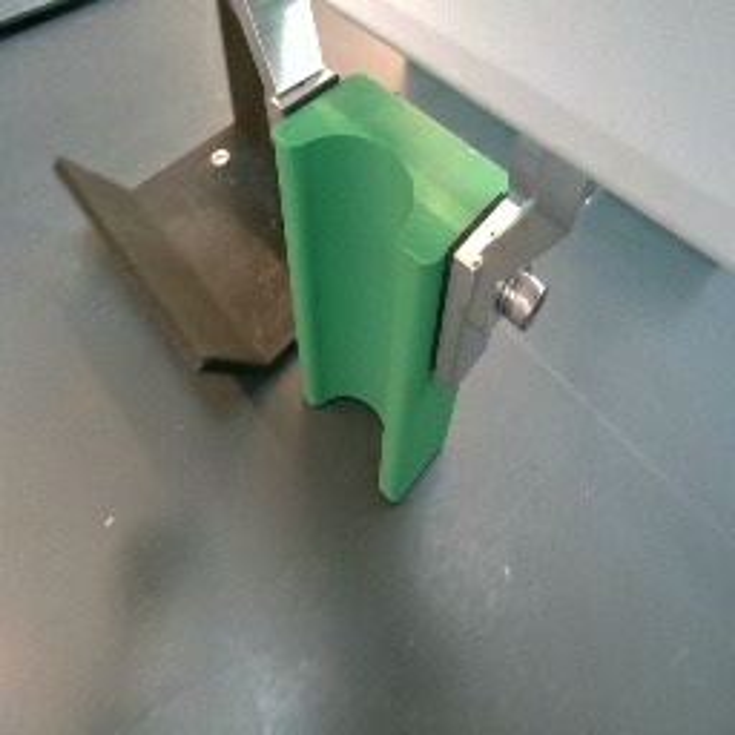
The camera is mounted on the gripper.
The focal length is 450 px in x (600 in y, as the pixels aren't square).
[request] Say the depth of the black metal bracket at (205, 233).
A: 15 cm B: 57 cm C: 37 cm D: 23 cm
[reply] D
